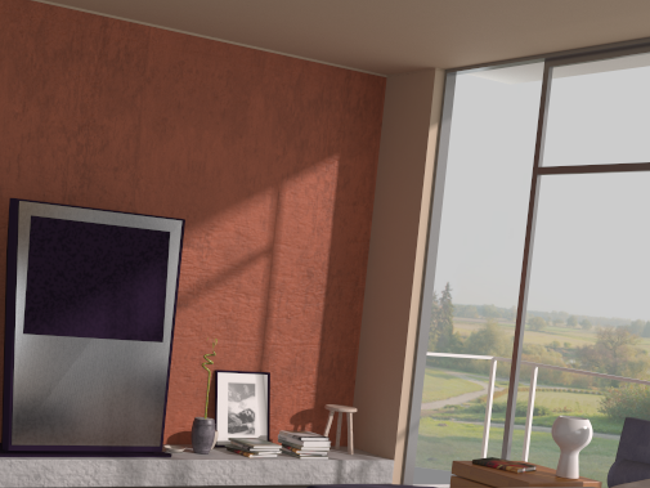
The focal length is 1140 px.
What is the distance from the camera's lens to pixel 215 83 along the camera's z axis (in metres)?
8.12

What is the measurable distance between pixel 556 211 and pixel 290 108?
17441 millimetres

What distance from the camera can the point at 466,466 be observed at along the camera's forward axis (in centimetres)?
656

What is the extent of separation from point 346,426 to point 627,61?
11.0ft

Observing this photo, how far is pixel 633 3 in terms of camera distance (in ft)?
20.6

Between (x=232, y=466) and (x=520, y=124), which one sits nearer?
(x=232, y=466)

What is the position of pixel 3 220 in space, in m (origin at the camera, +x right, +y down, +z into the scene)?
(-2.07, -0.15, 7.27)

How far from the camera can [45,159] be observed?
7422 mm

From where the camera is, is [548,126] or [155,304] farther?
[548,126]

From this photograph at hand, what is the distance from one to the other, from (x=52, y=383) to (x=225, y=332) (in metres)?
1.59

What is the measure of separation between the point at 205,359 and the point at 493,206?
17.8 m

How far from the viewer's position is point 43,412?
6.95 metres

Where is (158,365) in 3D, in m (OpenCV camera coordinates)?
(-1.09, 0.79, 7.43)

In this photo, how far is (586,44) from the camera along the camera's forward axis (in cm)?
735

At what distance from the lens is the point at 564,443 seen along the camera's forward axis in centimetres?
643

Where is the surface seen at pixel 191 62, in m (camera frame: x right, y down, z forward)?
(-0.94, -1.26, 8.01)

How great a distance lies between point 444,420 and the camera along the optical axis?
2513 centimetres

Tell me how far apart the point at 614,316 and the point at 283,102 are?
17.9 m

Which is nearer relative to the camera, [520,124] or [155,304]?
[155,304]

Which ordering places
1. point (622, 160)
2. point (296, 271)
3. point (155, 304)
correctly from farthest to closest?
point (622, 160)
point (296, 271)
point (155, 304)

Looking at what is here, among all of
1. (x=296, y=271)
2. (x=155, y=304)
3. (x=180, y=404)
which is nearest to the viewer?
(x=155, y=304)

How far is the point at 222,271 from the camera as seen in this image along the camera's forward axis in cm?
819

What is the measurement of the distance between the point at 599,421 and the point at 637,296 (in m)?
2.80
